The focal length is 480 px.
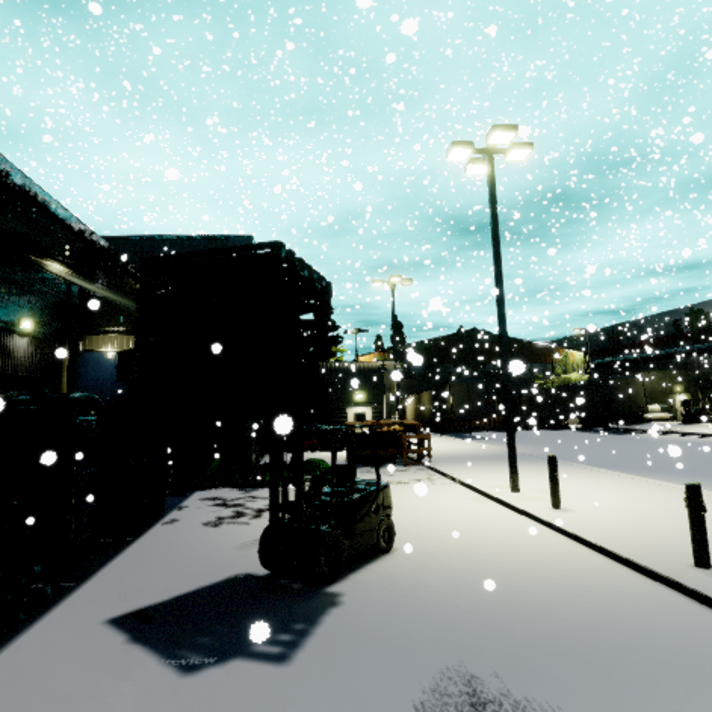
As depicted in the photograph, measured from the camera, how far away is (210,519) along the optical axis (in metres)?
11.5

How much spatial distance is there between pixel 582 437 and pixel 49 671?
1383 inches

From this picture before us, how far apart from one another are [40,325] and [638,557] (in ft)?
62.6

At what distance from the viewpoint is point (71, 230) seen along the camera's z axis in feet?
23.9

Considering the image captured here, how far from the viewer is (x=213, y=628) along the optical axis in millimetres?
5838

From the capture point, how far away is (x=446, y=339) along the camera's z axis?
2029 inches

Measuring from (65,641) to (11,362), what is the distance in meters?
13.3

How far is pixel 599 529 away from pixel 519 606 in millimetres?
3947

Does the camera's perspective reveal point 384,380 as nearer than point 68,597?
No

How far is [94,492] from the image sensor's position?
30.1 ft

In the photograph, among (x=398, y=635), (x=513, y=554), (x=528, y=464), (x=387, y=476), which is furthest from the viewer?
(x=528, y=464)

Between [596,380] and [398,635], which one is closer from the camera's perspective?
[398,635]

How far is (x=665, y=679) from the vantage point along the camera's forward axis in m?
4.74

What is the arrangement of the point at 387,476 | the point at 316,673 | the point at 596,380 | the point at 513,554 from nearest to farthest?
the point at 316,673 → the point at 513,554 → the point at 387,476 → the point at 596,380

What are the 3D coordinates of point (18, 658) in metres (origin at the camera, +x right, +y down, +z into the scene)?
(-3.62, 3.23, 5.14)

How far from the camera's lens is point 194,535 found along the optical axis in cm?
1000

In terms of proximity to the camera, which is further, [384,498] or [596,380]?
[596,380]

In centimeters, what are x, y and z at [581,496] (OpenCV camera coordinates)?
(564, 352, 1266)

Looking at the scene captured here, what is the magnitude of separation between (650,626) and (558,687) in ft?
6.35

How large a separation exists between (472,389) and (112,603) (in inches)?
1230

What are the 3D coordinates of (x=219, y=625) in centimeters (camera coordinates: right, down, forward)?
(-166, 325, 592)

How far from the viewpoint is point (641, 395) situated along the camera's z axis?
36.9m

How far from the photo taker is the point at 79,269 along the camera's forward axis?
12.2m
